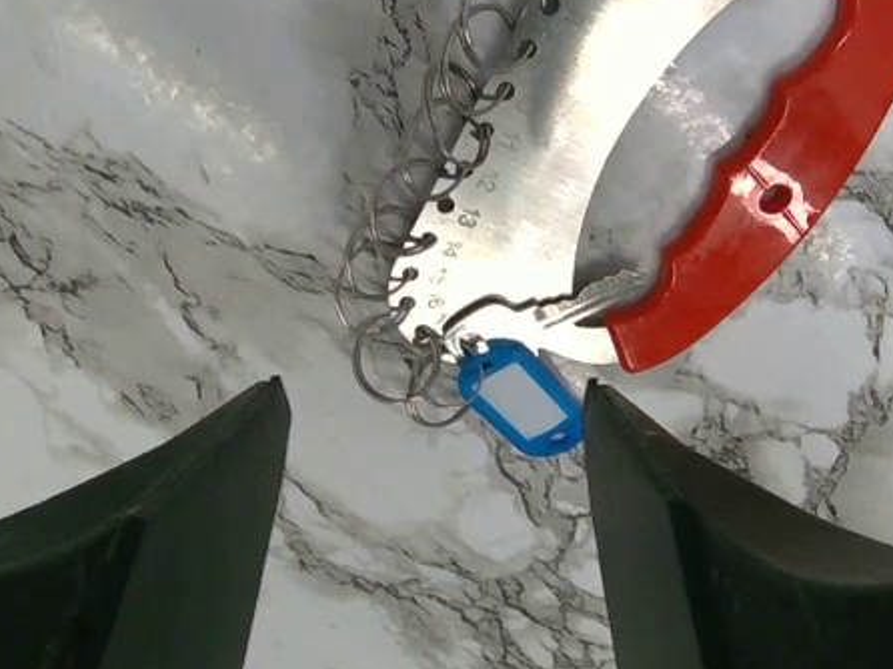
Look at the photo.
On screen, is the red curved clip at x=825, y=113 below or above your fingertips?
In the shot, the red curved clip at x=825, y=113 is above the fingertips.
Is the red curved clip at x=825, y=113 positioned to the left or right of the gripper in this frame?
Right, no doubt.
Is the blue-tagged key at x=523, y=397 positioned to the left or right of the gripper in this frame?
Right, no doubt.
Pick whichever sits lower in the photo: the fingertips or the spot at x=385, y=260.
In the photo, the fingertips appear lower than the spot at x=385, y=260.
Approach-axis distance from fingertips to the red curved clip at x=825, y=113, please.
0.064 m along the approach axis.
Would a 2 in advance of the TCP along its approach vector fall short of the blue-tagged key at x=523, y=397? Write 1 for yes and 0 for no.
0
